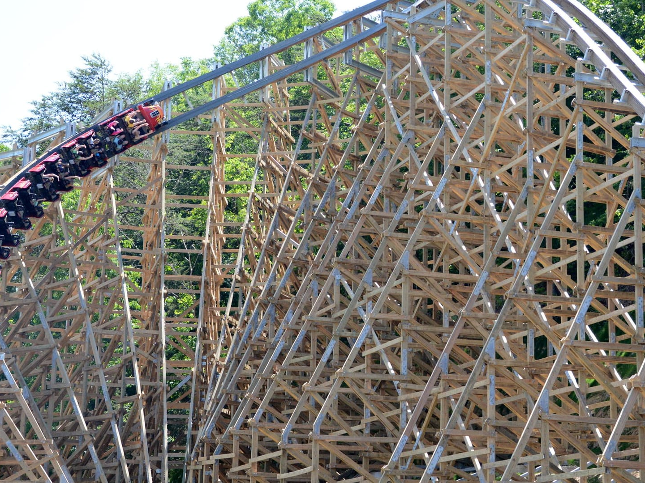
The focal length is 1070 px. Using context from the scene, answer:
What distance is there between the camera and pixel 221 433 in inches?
975

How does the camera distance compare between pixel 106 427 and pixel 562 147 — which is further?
pixel 106 427

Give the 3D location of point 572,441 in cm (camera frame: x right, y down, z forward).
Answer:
(316, 253, 1359)

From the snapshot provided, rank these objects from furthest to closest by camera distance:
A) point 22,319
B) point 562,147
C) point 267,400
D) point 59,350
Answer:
point 59,350 > point 22,319 > point 267,400 > point 562,147

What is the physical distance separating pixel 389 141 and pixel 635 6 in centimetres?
1545

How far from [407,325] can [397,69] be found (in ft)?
29.1

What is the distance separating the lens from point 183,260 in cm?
4327

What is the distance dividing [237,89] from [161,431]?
8.48 m

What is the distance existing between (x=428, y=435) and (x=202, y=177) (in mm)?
25524

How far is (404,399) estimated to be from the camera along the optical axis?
16911 millimetres

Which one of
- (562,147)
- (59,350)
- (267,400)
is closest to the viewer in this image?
(562,147)

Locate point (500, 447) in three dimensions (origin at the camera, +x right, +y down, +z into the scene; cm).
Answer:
(275, 318, 1654)

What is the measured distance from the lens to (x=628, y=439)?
16.1m

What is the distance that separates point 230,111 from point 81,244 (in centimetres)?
514

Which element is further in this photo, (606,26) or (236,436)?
(236,436)

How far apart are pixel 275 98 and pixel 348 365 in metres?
13.4

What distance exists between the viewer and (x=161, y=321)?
25.6 meters

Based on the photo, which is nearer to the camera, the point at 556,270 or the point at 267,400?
the point at 556,270

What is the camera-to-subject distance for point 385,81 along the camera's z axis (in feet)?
76.0

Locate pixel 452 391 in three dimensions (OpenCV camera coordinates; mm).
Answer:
(1887, 2180, 15568)

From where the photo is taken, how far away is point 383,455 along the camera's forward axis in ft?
61.7

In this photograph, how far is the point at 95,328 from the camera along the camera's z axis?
24.4 meters

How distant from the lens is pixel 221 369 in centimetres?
2642
